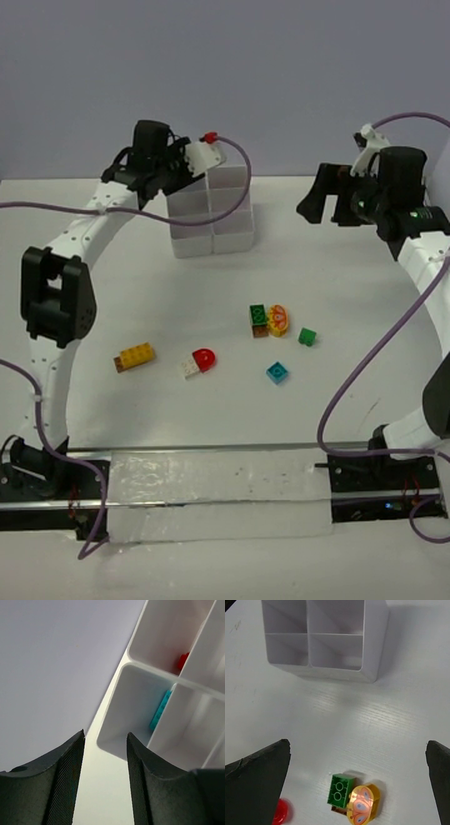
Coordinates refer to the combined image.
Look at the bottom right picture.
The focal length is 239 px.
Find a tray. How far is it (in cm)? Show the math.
Pixel: (376, 632)
Edge pixels: (264, 626), (386, 626)
Size in the image = 386 - 264 = 122 px
Actual size: about 21.2 cm
Depth = focal length * actual size / size in the image = 239 * 21.2 / 122 = 41.5 cm
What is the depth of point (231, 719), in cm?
53.9
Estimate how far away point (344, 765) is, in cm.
42.0
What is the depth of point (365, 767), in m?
0.41
